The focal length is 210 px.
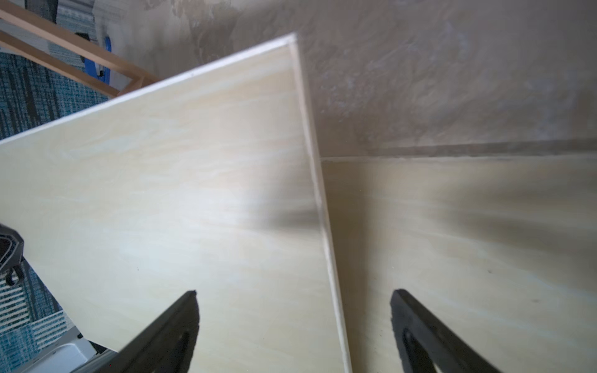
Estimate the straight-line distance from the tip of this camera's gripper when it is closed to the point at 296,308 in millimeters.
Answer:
57

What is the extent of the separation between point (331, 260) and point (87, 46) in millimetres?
365

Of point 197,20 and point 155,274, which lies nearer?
point 155,274

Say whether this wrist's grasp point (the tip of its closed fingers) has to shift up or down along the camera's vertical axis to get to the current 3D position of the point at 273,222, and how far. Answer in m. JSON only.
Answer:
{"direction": "up", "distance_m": 0.030}

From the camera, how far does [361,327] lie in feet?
0.571

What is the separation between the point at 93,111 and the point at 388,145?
197 mm

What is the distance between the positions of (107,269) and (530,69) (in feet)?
1.174

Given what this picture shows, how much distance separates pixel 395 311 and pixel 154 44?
18.66 inches

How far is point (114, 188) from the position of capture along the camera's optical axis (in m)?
0.163

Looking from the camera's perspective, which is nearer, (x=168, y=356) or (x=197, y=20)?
(x=168, y=356)

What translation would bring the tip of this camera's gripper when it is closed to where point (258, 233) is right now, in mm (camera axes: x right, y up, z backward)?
(-24, 22, -35)

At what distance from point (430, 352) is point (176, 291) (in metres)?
0.197

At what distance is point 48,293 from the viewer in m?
0.607

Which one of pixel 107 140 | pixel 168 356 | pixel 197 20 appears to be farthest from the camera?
pixel 197 20

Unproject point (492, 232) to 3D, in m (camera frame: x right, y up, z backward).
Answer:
(0.107, -0.024, -0.113)

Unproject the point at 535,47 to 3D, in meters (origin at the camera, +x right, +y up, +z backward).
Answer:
(0.109, 0.058, -0.095)

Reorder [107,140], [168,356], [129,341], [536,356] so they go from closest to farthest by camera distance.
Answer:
[168,356] → [536,356] → [107,140] → [129,341]

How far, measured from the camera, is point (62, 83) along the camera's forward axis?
1.984 ft

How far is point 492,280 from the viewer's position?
0.116 metres

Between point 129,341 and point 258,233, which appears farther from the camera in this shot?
point 129,341

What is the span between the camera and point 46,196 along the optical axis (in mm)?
205

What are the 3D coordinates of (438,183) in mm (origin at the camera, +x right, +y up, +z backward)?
(86, 1, -126)

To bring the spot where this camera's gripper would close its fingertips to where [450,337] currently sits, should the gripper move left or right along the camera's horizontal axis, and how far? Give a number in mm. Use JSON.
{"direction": "right", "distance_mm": 49}

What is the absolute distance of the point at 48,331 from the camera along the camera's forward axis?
610mm

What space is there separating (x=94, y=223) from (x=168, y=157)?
0.132 metres

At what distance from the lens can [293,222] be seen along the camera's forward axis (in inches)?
4.68

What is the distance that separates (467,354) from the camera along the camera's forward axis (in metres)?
0.061
